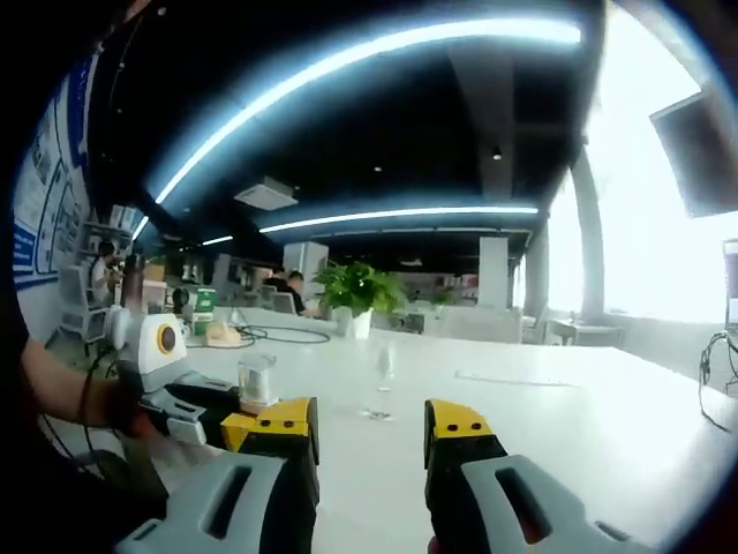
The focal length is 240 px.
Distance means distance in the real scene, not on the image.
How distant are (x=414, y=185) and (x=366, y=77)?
196.1 centimetres

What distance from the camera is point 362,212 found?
4.353 metres

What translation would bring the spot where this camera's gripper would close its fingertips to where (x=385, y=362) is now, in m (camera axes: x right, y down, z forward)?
(-0.004, 0.054, 0.206)

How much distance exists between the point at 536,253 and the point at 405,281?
116.34 inches

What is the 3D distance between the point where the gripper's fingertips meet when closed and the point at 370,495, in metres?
0.136

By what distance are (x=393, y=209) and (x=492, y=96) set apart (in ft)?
8.992

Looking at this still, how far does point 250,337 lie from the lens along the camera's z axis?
0.745 m

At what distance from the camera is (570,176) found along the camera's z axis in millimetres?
2209

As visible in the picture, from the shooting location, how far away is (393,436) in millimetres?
273

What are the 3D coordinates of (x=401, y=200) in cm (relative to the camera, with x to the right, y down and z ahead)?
(35.8, -142.2, 390.8)

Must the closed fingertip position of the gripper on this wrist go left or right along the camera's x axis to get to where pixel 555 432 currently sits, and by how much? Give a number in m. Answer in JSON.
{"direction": "right", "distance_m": 0.241}

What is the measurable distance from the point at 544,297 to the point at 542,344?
65.11 inches

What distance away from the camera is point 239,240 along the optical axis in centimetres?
504.8

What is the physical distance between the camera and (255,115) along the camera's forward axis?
2019 millimetres

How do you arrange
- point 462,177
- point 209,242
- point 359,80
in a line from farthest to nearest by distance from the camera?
point 209,242 → point 462,177 → point 359,80

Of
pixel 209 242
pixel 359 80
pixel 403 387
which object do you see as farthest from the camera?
pixel 209 242

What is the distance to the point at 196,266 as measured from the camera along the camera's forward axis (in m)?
4.577

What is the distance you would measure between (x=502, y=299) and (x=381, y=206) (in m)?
3.259

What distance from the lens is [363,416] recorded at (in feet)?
1.072

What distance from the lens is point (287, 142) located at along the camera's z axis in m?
2.557

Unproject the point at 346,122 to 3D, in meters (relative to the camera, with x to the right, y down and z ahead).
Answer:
(-0.375, -1.803, 2.267)

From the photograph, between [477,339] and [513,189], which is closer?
[477,339]

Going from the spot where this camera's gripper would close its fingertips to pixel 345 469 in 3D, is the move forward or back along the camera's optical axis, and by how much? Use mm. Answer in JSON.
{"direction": "forward", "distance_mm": 68}

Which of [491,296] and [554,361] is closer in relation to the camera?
[554,361]

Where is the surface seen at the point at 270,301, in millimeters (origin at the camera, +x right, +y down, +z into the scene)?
(-1495, 222, 3096)

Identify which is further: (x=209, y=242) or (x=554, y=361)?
(x=209, y=242)

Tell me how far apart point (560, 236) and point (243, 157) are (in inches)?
185.89
